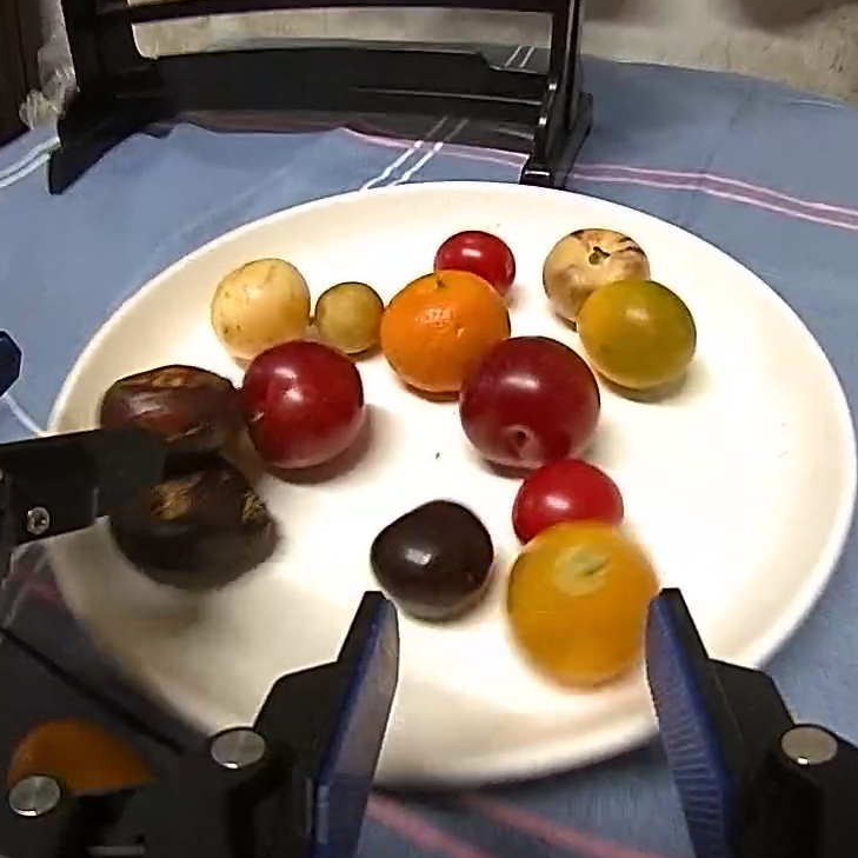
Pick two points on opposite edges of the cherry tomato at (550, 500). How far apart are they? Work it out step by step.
Physical size ≈ 2.8 cm
Edges: (512, 508), (617, 486)
Size in the image = √((617 - 512)² + (508 - 486)²) = 107 px
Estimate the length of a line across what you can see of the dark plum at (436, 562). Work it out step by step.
Physical size ≈ 2.9 cm
Edges: (406, 514), (468, 613)
Size in the image = √((468 - 406)² + (613 - 514)²) = 117 px
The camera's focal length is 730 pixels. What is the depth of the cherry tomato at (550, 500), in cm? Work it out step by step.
Depth = focal length · physical size / size in the image = 730 · 2.8 / 107 = 19.1 cm
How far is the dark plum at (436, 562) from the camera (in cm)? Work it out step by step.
Depth = focal length · physical size / size in the image = 730 · 2.9 / 117 = 18.1 cm
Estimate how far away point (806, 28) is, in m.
0.827
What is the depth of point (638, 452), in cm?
23.2
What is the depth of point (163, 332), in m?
0.248
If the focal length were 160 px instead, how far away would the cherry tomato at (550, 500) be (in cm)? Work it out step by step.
Depth = focal length · physical size / size in the image = 160 · 2.8 / 107 = 4.2 cm
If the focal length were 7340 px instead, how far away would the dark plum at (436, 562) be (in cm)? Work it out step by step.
Depth = focal length · physical size / size in the image = 7340 · 2.9 / 117 = 181.9 cm
